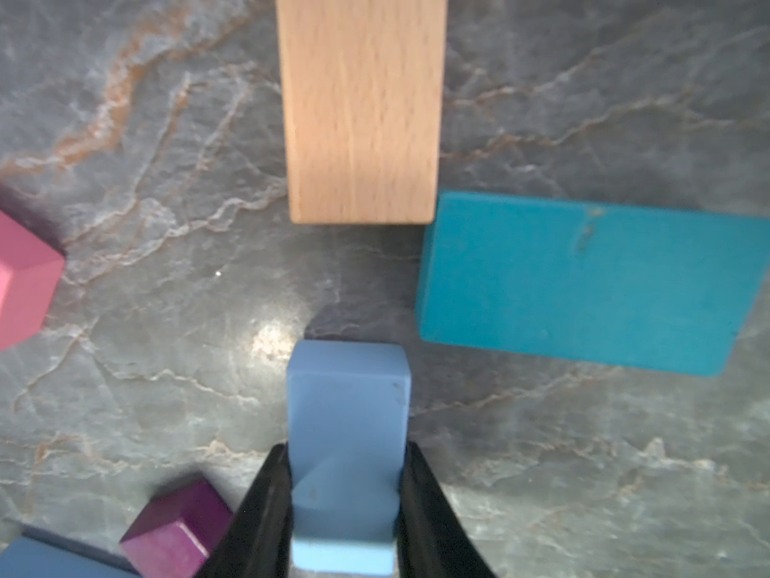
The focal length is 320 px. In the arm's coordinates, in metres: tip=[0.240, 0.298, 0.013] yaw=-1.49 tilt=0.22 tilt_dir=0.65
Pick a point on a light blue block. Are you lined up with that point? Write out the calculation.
Light blue block: pixel (347, 400)
Where the gripper would land: (340, 467)
Offset right in the picture ≈ 0.002 m
Offset up in the picture ≈ 0.028 m
Picture right, in the arm's axes = (cos(yaw), sin(yaw)) = (cos(-1.49), sin(-1.49)) = (0.081, -0.997)
Picture up, in the arm's axes = (-sin(yaw), cos(yaw)) = (0.997, 0.081)
Move = offset right * picture right + offset up * picture up = 0.002 * (0.081, -0.997) + 0.028 * (0.997, 0.081) = (0.028, 0.000) m
Goal = tip + move = (0.240, 0.298) + (0.028, 0.000) = (0.268, 0.298) m
Length of the move = sqrt(0.028^2 + 0.000^2) = 0.028 m
Lined up (within 0.02 m)? 0.028 >= 0.02, so no
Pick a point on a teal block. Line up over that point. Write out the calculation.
Teal block: pixel (585, 280)
Where the gripper would land: (340, 467)
Offset right in the picture ≈ 0.049 m
Offset up in the picture ≈ 0.058 m
Picture right, in the arm's axes = (cos(yaw), sin(yaw)) = (cos(-1.49), sin(-1.49)) = (0.081, -0.997)
Picture up, in the arm's axes = (-sin(yaw), cos(yaw)) = (0.997, 0.081)
Move = offset right * picture right + offset up * picture up = 0.049 * (0.081, -0.997) + 0.058 * (0.997, 0.081) = (0.062, -0.044) m
Goal = tip + move = (0.240, 0.298) + (0.062, -0.044) = (0.302, 0.254) m
Length of the move = sqrt(0.062^2 + (-0.044)^2) = 0.076 m
Lined up already (within 0.02 m)? 0.076 >= 0.02, so no
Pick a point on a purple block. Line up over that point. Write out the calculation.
Purple block: pixel (175, 530)
Where the gripper would land: (340, 467)
Offset right in the picture ≈ -0.050 m
Offset up in the picture ≈ -0.020 m
Picture right, in the arm's axes = (cos(yaw), sin(yaw)) = (cos(-1.49), sin(-1.49)) = (0.081, -0.997)
Picture up, in the arm's axes = (-sin(yaw), cos(yaw)) = (0.997, 0.081)
Move = offset right * picture right + offset up * picture up = -0.050 * (0.081, -0.997) + (-0.020) * (0.997, 0.081) = (-0.024, 0.048) m
Goal = tip + move = (0.240, 0.298) + (-0.024, 0.048) = (0.216, 0.346) m
Length of the move = sqrt((-0.024)^2 + 0.048^2) = 0.054 m
Lined up already (within 0.02 m)? 0.054 >= 0.02, so no
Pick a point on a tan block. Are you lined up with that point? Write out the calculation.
Tan block: pixel (360, 110)
Where the gripper would land: (340, 467)
Offset right in the picture ≈ 0.004 m
Offset up in the picture ≈ 0.087 m
Picture right, in the arm's axes = (cos(yaw), sin(yaw)) = (cos(-1.49), sin(-1.49)) = (0.081, -0.997)
Picture up, in the arm's axes = (-sin(yaw), cos(yaw)) = (0.997, 0.081)
Move = offset right * picture right + offset up * picture up = 0.004 * (0.081, -0.997) + 0.087 * (0.997, 0.081) = (0.087, 0.003) m
Goal = tip + move = (0.240, 0.298) + (0.087, 0.003) = (0.327, 0.301) m
Length of the move = sqrt(0.087^2 + 0.003^2) = 0.087 m
Lined up (within 0.02 m)? 0.087 >= 0.02, so no
